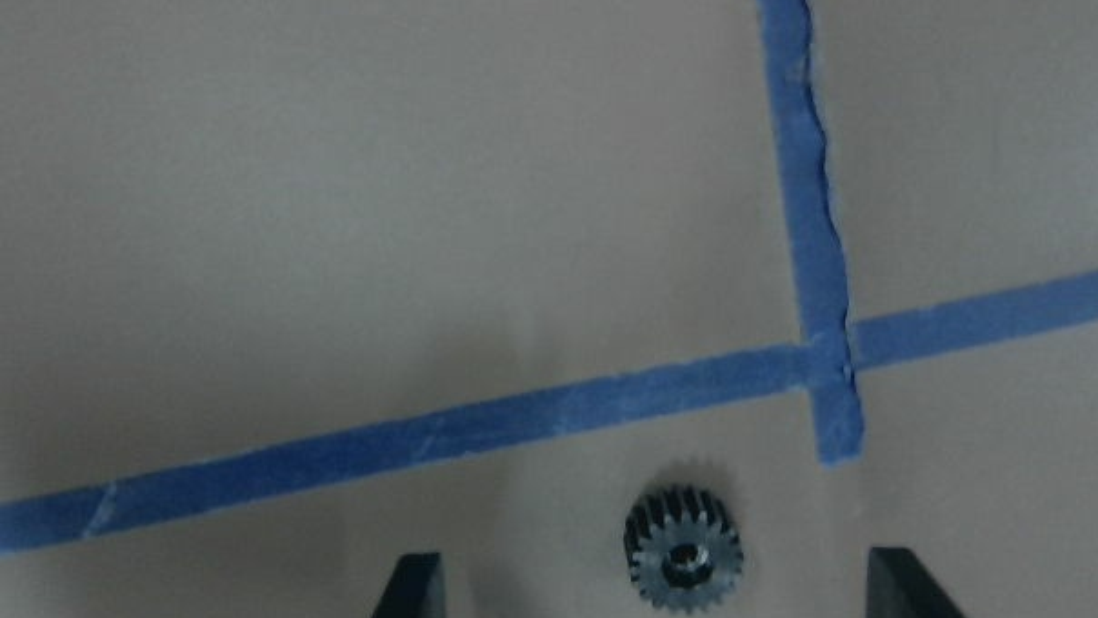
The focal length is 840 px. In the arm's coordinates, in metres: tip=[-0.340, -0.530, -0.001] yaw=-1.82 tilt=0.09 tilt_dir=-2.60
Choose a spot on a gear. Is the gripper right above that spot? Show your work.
Gear: pixel (684, 557)
Going straight down, the gripper lands at: (652, 581)
Error right in the image ≈ 0.006 m
Error up in the image ≈ 0.004 m
Image right, in the arm's axes = (cos(yaw), sin(yaw)) = (cos(-1.82), sin(-1.82)) = (-0.247, -0.969)
Image up, in the arm's axes = (-sin(yaw), cos(yaw)) = (0.969, -0.247)
Move = error right × image right + error up × image up = 0.006 × (-0.247, -0.969) + 0.004 × (0.969, -0.247) = (0.002, -0.007) m
New position = tip + move = (-0.340, -0.530) + (0.002, -0.007) = (-0.338, -0.537) m
Length of the move = √(0.002² + (-0.007)²) = 0.007 m
Lined up (within 0.02 m)? 0.007 < 0.02, so yes
